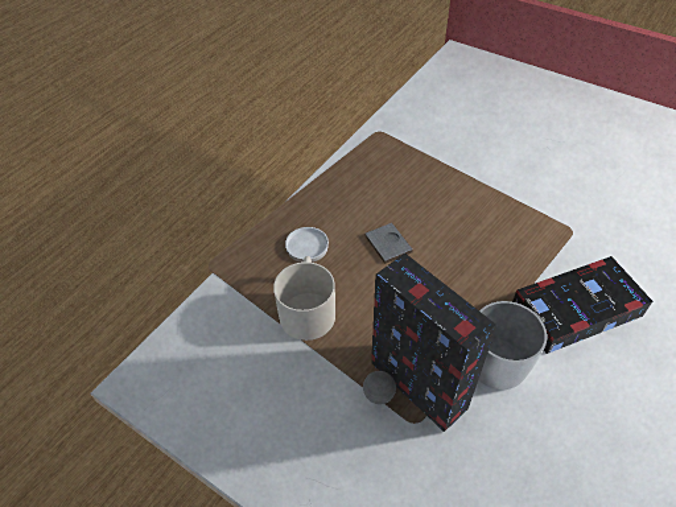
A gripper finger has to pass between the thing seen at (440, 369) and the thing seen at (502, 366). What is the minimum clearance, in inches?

1.5in.

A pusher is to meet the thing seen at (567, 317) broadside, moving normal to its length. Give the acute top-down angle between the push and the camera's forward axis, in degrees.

22 deg.

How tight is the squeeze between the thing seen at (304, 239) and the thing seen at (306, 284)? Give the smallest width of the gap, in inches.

1.5in.

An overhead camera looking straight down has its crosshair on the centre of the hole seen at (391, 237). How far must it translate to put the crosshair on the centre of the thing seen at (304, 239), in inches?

5.5in.

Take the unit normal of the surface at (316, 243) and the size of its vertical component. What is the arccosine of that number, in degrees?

1 deg.

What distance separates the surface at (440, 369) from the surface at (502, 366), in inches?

4.6in.

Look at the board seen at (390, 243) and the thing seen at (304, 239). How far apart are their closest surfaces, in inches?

2.5in.

